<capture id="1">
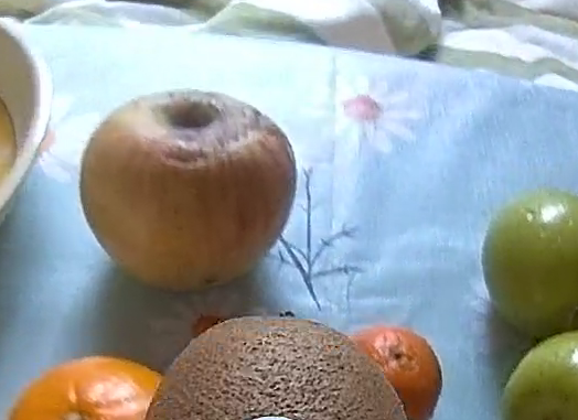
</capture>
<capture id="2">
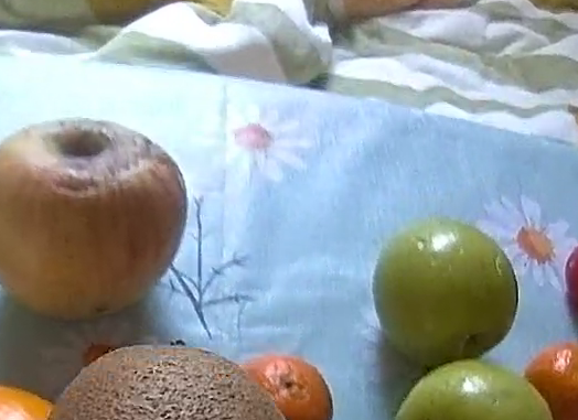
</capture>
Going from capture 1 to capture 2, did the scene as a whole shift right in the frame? no
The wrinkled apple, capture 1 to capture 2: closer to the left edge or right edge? left edge
